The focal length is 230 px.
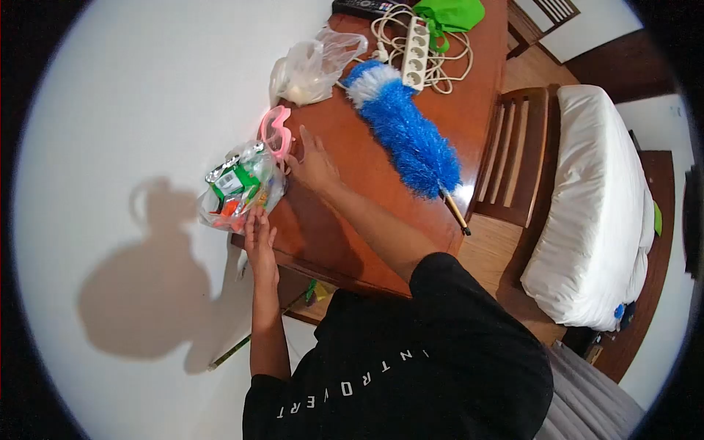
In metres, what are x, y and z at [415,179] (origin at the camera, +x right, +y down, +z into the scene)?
(0.142, -0.100, 0.522)

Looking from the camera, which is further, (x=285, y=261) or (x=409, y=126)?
(x=285, y=261)

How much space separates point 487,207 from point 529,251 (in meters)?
1.254

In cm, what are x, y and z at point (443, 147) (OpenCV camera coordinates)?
(21.0, -17.9, 49.5)

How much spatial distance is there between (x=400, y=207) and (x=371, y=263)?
0.161 metres

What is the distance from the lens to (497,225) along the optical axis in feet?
4.115

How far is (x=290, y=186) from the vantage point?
548mm

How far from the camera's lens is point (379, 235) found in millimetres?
350

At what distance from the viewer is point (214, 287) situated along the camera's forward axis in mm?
503

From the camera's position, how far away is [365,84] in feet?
1.483

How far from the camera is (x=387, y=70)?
0.446 metres

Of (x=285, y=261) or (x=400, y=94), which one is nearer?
(x=400, y=94)

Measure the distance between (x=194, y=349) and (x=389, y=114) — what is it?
2.494 feet

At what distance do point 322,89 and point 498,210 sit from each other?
1.667 ft

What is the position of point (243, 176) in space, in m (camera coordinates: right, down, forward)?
(-0.223, -0.088, 0.398)

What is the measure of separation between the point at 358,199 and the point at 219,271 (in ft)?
1.415

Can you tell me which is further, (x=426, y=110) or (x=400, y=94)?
(x=426, y=110)

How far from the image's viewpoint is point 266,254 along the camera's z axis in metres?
0.380

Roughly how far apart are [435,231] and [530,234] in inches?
53.75

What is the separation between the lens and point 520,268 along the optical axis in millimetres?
1333

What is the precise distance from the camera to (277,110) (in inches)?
19.46
